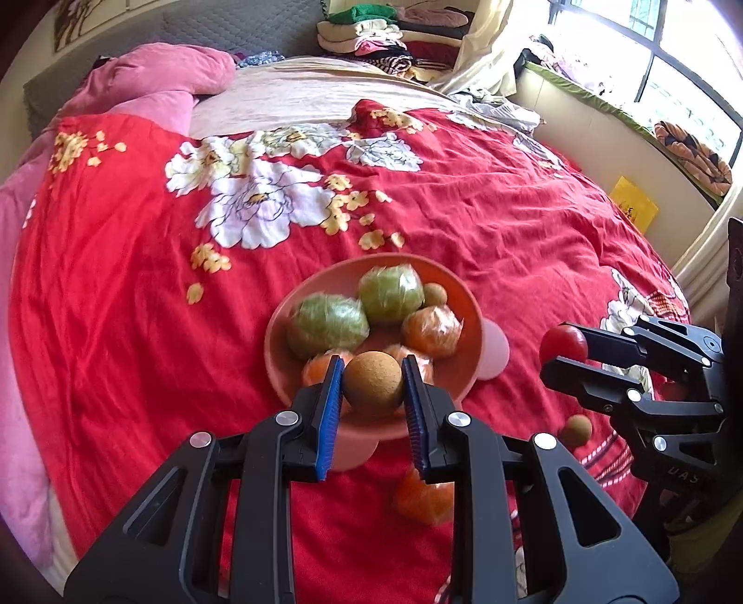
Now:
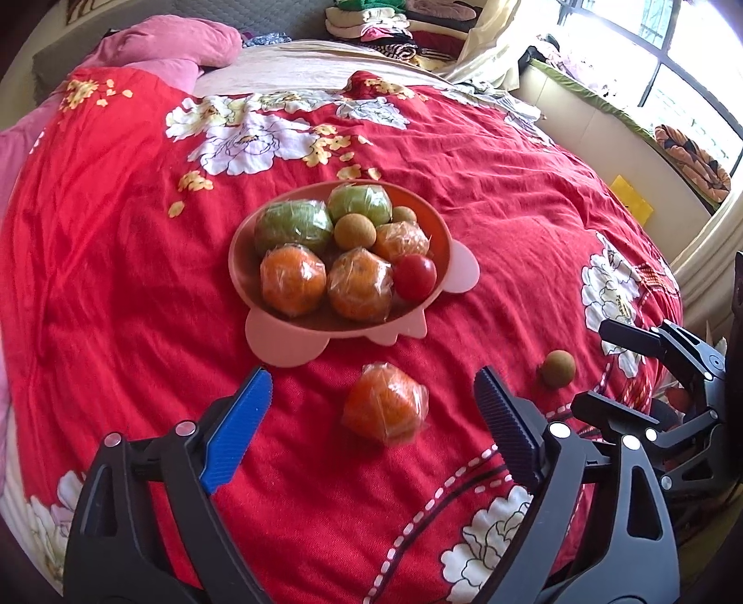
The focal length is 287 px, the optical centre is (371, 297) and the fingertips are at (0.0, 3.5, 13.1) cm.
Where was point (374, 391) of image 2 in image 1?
[425, 492]
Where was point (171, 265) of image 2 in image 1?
[204, 364]
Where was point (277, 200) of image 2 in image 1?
[305, 288]
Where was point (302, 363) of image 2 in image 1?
[356, 465]
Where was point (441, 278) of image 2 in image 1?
[475, 365]
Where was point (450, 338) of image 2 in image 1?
[483, 420]
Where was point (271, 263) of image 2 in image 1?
[315, 374]
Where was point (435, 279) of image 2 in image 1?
[470, 368]
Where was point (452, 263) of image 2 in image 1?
[484, 348]
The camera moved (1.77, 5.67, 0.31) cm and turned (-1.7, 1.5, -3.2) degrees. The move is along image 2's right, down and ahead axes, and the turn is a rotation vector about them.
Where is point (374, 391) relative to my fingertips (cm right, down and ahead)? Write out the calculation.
Match in image 1: (425, 492)
Lens distortion: too large to triangulate
Depth by eye ≈ 12.5 cm
Right of the camera = (x - centre x) × depth / focal length = (374 - 371) × 12.5 / 287 = 0.1 cm
Down from the camera = (y - centre y) × depth / focal length = (391 - 297) × 12.5 / 287 = 4.1 cm
From the fingertips = (right, down, depth) - fingertips = (0.1, 4.1, 12.5) - (0.0, 3.5, 13.1) = (0.1, 0.6, -0.6) cm
If I closed now, would that point be between the fingertips? yes
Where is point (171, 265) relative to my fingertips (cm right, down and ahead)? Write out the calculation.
Match in image 1: (204, 364)
Lens distortion: too large to triangulate
Depth by eye ≈ 16.3 cm
Right of the camera ≈ -13.9 cm
Down from the camera ≈ -2.3 cm
From the fingertips = (right, down, depth) - fingertips = (-13.9, -2.3, 16.3) - (0.0, 3.5, 13.1) = (-13.9, -5.8, 3.2) cm
If I closed now, would that point be between the fingertips? no
